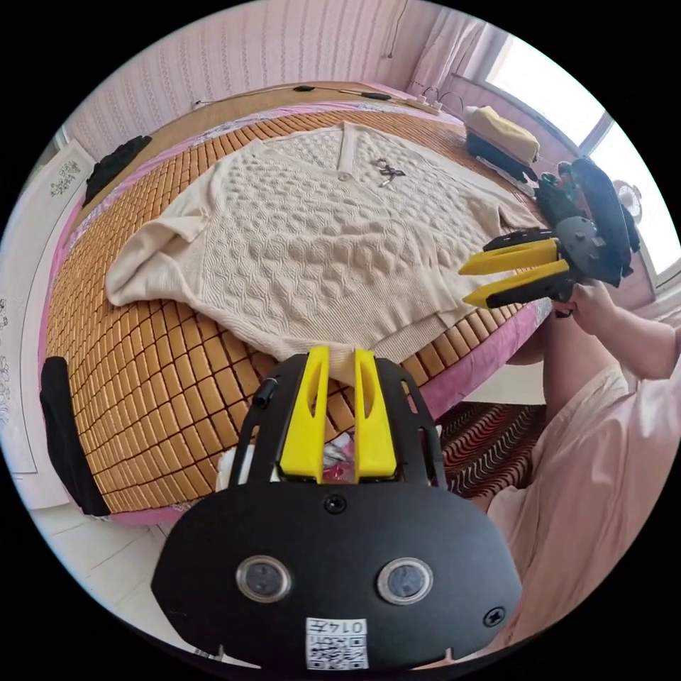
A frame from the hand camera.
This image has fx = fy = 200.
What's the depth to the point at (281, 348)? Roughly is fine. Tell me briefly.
206 millimeters.

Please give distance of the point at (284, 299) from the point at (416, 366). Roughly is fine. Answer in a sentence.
That's roughly 170 millimeters.

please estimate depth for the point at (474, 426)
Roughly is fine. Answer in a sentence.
I'd estimate 399 millimeters.

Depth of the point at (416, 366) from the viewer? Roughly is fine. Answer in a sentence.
The depth is 223 millimeters.

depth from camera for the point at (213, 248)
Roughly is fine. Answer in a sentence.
The point at (213, 248) sits about 226 millimeters away.

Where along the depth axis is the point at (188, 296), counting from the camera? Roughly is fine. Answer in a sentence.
It's about 197 millimeters away.

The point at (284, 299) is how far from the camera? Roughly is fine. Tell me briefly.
Maybe 219 millimeters.

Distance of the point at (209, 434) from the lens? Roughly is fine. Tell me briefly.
Roughly 184 millimeters.

